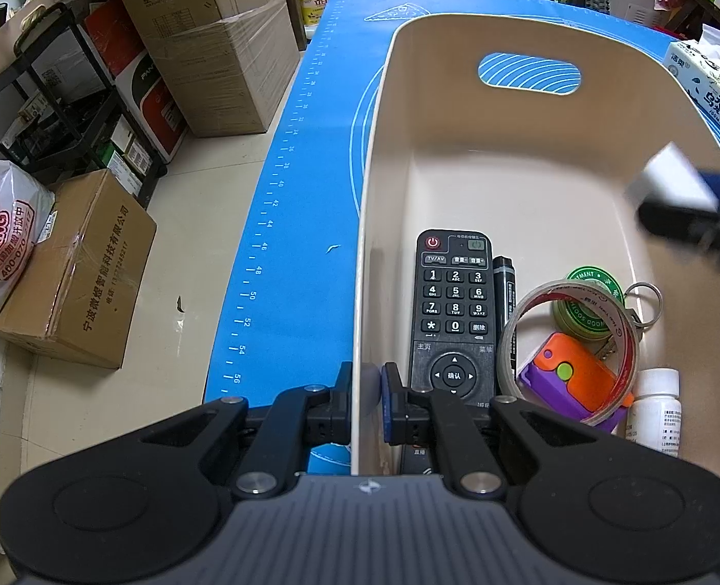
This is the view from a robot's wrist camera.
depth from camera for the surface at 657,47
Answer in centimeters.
Maybe 35.2 centimeters.
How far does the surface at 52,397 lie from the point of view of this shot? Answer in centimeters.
Depth: 72.9 centimeters.
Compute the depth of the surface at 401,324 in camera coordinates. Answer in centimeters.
About 22.4 centimeters from the camera.
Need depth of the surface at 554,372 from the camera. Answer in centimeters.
Close to 19.6 centimeters.
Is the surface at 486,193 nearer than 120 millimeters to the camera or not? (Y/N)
N.
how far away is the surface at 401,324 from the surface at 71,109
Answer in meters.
That's roughly 0.963 meters.
